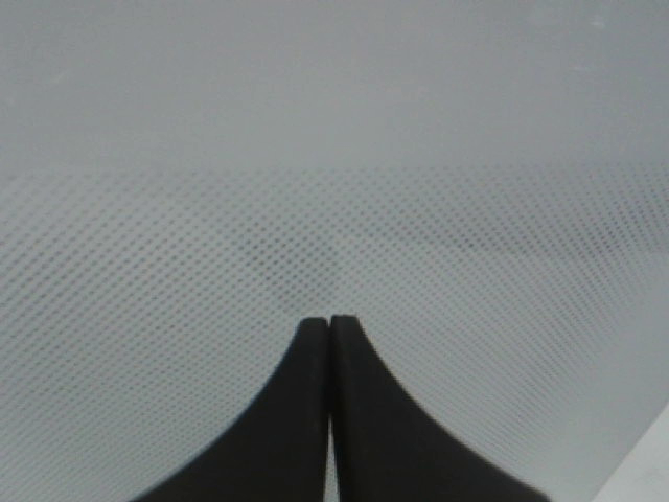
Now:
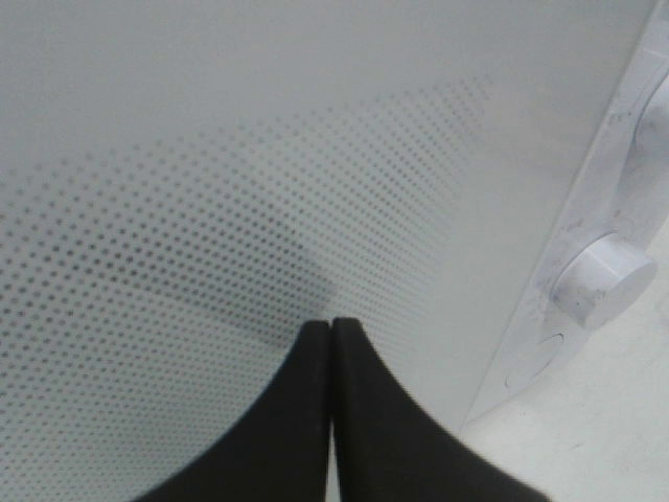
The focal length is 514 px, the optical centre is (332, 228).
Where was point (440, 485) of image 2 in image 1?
on the gripper
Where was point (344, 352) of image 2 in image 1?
on the gripper
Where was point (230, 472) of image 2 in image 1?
on the gripper
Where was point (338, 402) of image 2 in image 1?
on the gripper
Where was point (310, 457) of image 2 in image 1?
on the gripper
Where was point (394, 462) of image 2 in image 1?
on the gripper
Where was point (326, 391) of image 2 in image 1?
on the gripper
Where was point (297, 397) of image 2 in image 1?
on the gripper
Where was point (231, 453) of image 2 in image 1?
on the gripper
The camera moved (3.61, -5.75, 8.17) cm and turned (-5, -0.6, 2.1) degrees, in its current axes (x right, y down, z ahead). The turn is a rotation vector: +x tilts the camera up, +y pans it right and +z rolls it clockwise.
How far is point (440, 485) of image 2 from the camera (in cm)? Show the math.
In image 1: it moves with the camera, so can't triangulate
Depth ~ 6.0 cm
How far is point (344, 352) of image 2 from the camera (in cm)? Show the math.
In image 1: it moves with the camera, so can't triangulate
Depth ~ 9.8 cm
